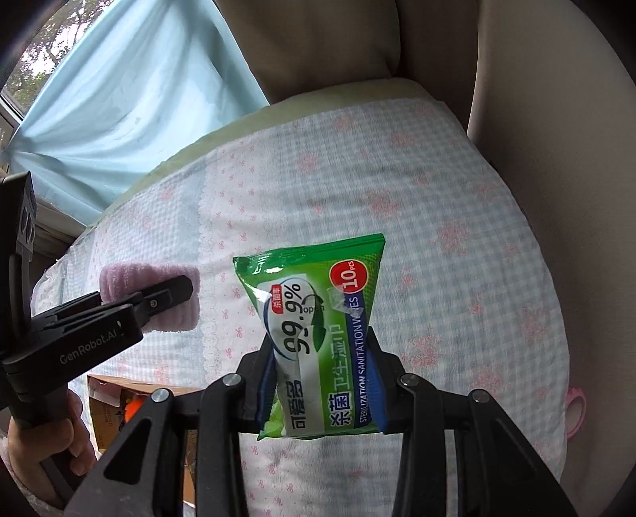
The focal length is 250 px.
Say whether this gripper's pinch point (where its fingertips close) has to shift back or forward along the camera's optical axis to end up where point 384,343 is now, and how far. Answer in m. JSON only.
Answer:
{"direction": "forward", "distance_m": 0.149}

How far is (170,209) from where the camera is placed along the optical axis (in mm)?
477

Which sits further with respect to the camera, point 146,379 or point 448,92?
point 448,92

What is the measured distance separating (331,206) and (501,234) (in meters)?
0.255

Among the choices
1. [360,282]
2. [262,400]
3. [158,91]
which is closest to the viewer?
[262,400]

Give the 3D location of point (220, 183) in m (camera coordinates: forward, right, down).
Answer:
(0.448, -0.200, -0.180)

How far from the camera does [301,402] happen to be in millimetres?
94

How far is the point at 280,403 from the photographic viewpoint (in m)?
0.096

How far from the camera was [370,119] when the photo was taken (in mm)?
392

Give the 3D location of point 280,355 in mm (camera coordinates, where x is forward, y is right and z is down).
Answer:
(98, -16, 35)

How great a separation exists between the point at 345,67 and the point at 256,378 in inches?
25.38

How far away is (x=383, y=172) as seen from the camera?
35.0cm

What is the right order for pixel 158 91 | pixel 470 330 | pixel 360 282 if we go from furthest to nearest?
1. pixel 158 91
2. pixel 470 330
3. pixel 360 282

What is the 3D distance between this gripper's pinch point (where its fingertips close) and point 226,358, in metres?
0.265

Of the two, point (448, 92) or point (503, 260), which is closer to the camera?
point (503, 260)

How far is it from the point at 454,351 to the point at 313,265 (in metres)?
0.236

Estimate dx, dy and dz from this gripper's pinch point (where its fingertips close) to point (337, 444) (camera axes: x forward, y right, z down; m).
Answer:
(0.123, 0.023, 0.182)

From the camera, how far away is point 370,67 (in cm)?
42.9

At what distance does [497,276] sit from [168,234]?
1.965 feet

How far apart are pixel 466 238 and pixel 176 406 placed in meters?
0.343

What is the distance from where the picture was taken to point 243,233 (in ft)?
1.272

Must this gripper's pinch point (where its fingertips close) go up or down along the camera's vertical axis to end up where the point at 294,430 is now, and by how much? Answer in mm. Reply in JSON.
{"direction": "down", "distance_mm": 35}

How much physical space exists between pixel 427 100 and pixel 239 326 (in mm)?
560

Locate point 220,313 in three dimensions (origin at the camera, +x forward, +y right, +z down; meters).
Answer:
(0.359, -0.154, 0.066)

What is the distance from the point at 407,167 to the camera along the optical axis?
34.1 centimetres

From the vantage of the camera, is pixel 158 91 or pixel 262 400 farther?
pixel 158 91

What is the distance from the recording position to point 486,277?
26.0 cm
